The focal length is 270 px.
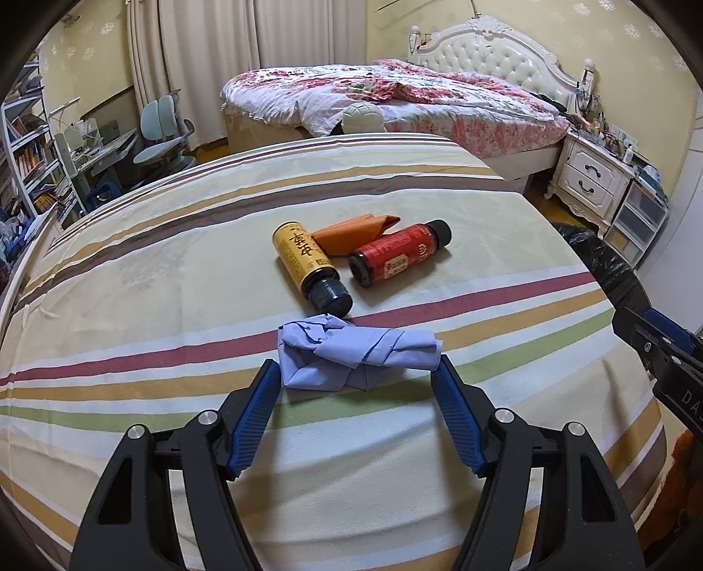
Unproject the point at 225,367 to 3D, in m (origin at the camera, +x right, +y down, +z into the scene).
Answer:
(-0.067, 0.037, 0.126)

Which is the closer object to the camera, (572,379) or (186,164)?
(572,379)

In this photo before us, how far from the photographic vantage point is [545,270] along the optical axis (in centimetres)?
17.0

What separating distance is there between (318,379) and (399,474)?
0.055 m

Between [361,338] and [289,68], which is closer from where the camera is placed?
[361,338]

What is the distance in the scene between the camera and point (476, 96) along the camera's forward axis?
753 millimetres

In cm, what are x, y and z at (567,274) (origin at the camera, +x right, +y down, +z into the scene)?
(17.3, -1.7, 16.9)

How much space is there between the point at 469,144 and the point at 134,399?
1.002 meters

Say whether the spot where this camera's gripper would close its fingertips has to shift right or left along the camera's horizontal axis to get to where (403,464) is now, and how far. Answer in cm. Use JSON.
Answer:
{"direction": "right", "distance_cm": 2.1}

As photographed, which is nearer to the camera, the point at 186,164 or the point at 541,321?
the point at 541,321

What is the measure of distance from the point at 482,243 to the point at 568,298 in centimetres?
8.1

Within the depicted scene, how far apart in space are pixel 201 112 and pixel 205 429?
9.459 ft

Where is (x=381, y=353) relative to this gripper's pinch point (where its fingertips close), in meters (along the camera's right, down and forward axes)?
(0.011, -0.011, -0.024)

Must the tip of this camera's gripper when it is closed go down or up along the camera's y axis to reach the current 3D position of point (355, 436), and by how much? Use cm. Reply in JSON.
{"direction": "down", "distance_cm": 2.6}

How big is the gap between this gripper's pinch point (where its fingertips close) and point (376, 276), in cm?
4.9

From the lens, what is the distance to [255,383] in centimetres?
9.5

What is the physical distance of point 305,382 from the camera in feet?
0.369

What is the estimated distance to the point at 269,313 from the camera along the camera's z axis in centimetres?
14.7

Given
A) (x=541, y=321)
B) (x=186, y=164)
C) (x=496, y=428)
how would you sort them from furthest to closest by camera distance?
(x=186, y=164)
(x=541, y=321)
(x=496, y=428)

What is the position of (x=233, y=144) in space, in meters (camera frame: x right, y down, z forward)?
(-0.937, -1.168, 1.697)

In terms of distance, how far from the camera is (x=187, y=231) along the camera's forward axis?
20.5 centimetres

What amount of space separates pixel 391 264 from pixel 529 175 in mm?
1694

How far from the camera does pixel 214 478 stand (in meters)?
0.049

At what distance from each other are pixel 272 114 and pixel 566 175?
1.757 meters

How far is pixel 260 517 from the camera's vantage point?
8.0 cm

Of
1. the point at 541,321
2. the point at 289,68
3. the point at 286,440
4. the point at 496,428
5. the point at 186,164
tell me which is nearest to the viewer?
the point at 496,428

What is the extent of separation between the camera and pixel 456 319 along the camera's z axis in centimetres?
14.3
